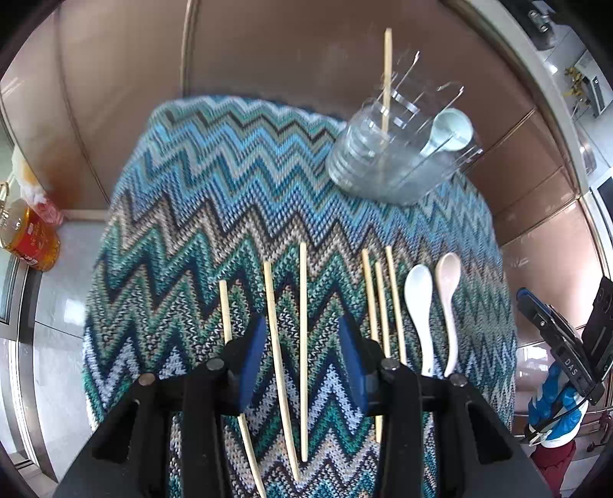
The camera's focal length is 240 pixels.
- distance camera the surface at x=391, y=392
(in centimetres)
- 6.3 centimetres
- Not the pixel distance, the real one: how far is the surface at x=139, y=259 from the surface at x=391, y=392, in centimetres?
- 19.5 centimetres
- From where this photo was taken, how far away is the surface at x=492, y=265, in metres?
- 0.320 metres
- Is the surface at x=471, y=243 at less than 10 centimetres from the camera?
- Nope
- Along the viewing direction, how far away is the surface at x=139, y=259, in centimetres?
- 16.0 centimetres
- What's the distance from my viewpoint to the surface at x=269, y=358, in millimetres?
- 171 millimetres
